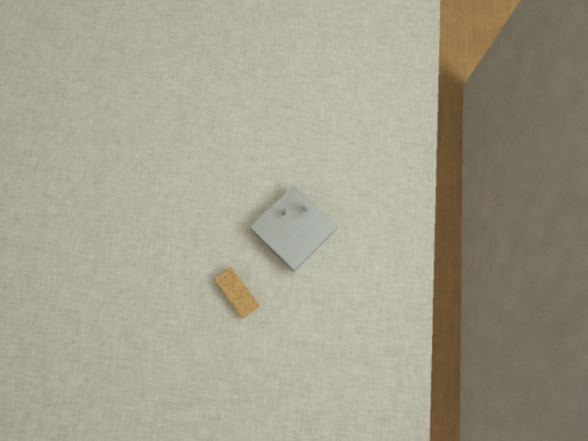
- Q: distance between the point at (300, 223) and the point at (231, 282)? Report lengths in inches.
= 4
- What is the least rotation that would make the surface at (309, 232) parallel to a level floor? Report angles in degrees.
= 0
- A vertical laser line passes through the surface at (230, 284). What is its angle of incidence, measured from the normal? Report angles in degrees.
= 0
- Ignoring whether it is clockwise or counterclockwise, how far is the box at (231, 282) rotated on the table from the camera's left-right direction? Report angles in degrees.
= 52
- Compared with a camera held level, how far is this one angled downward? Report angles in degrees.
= 74
